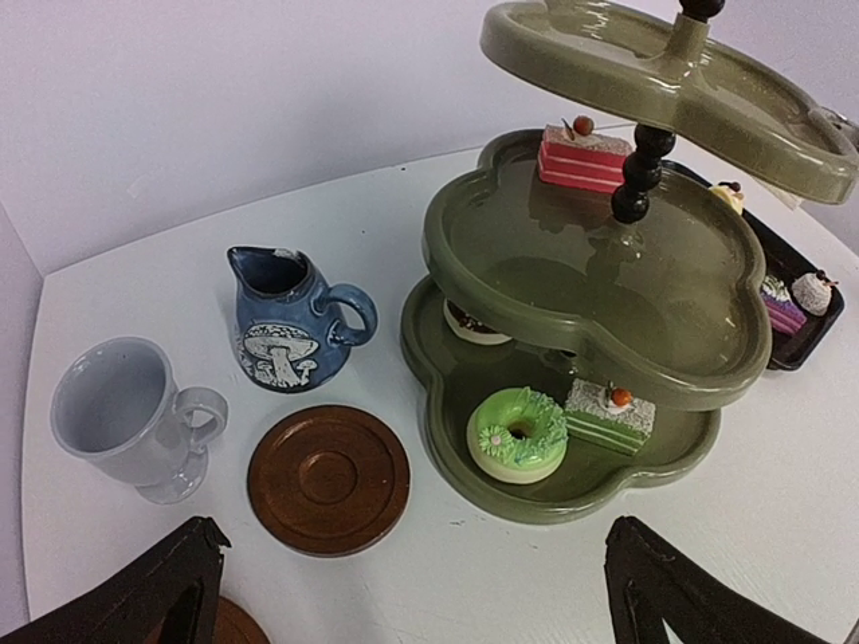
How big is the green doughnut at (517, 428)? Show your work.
Real size ≈ 6.6 cm
Edges: (467, 436), (567, 436)
Size in pixels = 567 - 467 = 100 px
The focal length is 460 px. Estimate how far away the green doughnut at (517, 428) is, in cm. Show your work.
Distance from the camera = focal length * real size / size in pixels = 460 * 6.6 / 100 = 30.4 cm
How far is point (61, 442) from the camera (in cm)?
19.7
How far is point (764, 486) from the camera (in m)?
0.276
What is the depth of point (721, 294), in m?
0.236
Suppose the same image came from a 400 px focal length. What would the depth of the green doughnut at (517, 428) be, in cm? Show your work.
Distance from the camera = focal length * real size / size in pixels = 400 * 6.6 / 100 = 26.4 cm
